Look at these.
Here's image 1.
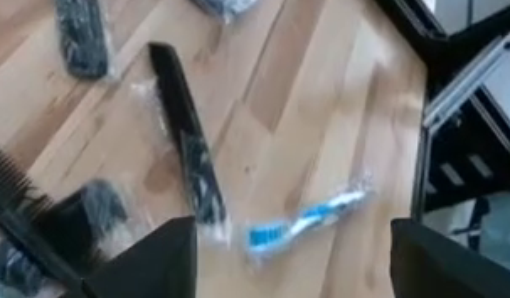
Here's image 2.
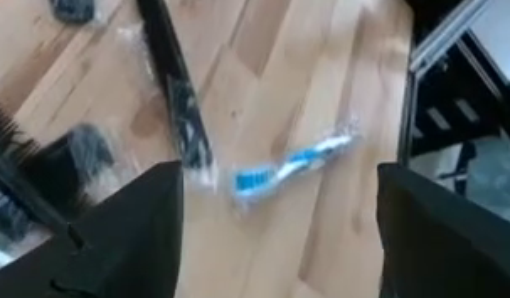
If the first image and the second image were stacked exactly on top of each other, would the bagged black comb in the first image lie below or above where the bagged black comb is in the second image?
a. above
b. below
b. below
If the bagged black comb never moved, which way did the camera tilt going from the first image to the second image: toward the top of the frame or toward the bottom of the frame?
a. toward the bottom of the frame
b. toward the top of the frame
a. toward the bottom of the frame
